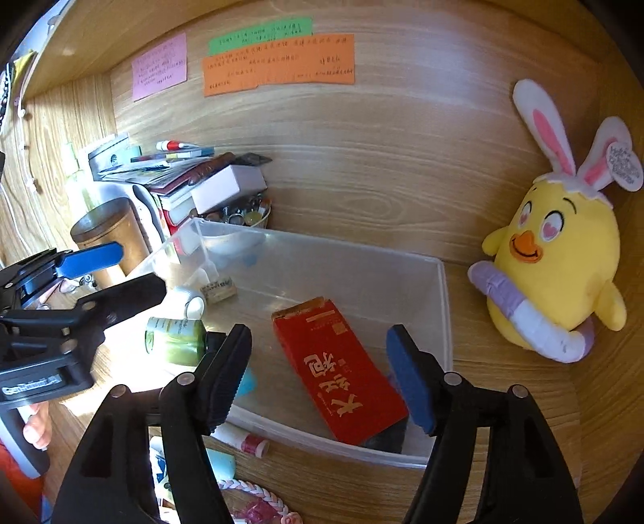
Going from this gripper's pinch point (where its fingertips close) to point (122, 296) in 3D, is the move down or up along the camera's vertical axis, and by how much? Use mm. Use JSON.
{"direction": "up", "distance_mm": 23}

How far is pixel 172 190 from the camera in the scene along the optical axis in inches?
10.43

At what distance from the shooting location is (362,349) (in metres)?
0.18

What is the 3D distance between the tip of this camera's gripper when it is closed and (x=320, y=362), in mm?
59

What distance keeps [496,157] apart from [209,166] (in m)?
0.34

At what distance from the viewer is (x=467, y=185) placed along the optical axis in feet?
0.80

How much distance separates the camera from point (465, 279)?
0.925ft

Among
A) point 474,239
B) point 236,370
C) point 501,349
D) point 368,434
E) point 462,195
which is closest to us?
point 236,370

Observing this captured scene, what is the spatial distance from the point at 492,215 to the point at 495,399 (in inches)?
10.71

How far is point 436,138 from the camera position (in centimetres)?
22.7

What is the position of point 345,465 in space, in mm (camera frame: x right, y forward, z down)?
(20, 135, 140)

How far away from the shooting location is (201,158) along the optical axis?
275 millimetres

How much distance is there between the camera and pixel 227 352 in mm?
87

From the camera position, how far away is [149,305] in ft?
0.36

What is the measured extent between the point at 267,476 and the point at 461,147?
356 millimetres

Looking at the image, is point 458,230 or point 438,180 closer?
point 438,180

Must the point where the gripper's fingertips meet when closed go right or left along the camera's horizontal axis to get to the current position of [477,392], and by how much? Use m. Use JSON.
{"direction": "right", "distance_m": 0.055}

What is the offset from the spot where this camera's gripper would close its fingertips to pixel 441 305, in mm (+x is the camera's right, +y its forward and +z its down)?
(85, 27, -10)

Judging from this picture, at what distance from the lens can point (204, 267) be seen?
27.6 centimetres

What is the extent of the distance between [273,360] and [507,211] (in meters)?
0.32

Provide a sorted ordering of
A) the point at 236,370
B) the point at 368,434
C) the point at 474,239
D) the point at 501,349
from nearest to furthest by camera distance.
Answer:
the point at 236,370 → the point at 368,434 → the point at 501,349 → the point at 474,239

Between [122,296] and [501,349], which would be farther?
[501,349]

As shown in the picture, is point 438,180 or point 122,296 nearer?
point 122,296

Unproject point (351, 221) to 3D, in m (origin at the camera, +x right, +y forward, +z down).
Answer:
(0.046, 0.324, -0.061)

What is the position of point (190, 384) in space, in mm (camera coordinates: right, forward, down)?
(-42, 68, 39)

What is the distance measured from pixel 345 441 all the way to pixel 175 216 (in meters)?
0.31

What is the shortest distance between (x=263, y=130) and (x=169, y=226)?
0.17 meters
